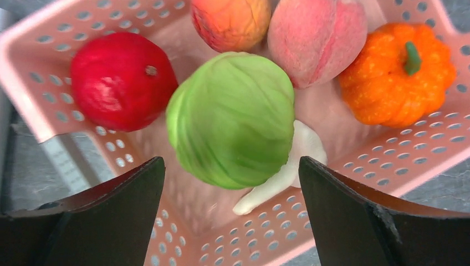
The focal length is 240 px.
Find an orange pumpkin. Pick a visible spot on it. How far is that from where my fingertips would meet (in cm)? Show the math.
Where the fingertips would meet: at (231, 160), depth: about 15.0 cm
Orange pumpkin: at (397, 78), depth: about 17.5 cm
Forward = object depth - fingertip depth = 17.5 - 15.0 = 2.5 cm
Right of the fingertips: about 12.2 cm
Down from the fingertips: about -5.7 cm
Distance = sqrt(forward^2 + right^2 + down^2) = sqrt(2.5^2 + 12.2^2 + (-5.7)^2) = 13.7 cm
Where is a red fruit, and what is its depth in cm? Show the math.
Position in the image: (124, 83)
Opposite edges: (74, 98), (171, 66)
Apparent size = sqrt((171 - 74)^2 + (98 - 66)^2) = 102 px
Physical size: about 6.8 cm
Distance = focal length * physical size / apparent size = 240 * 6.8 / 102 = 16.0 cm
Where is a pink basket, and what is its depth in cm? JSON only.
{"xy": [391, 159], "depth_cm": 18.4}
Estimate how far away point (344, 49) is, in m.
0.164
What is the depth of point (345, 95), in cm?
20.4
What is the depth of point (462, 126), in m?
0.174
